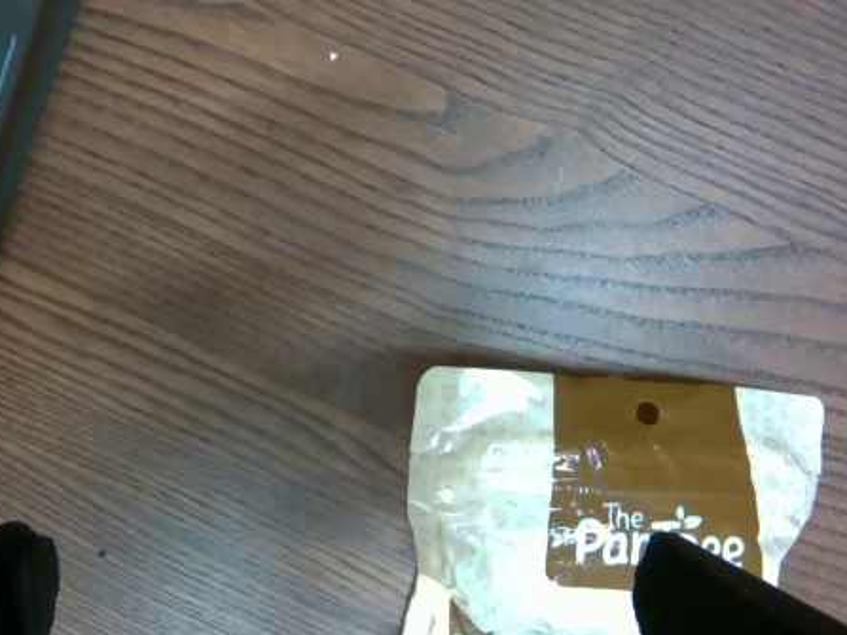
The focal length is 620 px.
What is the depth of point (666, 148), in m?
0.217
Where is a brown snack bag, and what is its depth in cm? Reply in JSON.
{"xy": [569, 465], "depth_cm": 19.0}
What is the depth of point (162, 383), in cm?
24.2
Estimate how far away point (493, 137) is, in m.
0.221
